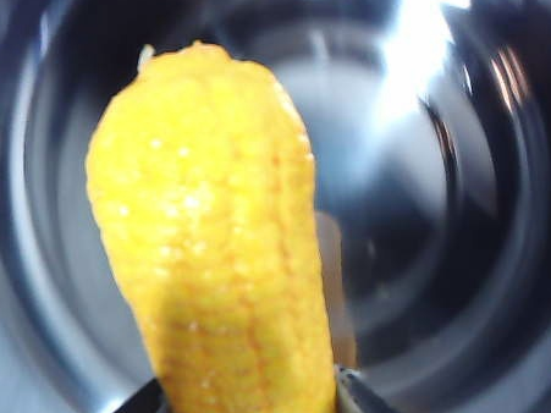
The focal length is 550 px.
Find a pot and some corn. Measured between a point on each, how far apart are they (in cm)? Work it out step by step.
Pot: at (450, 230), depth ≈ 26.7 cm
Corn: at (224, 352), depth ≈ 10.6 cm
Offset across the image ≈ 10.4 cm
Depth offset = 26.7 - 10.6 = 16.1 cm
Distance = sqrt(offset across the image^2 + depth offset^2) = sqrt(10.4^2 + 16.1^2) = 19.2 cm
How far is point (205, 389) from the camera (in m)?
0.109
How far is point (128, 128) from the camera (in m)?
0.096
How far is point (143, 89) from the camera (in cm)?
9.9
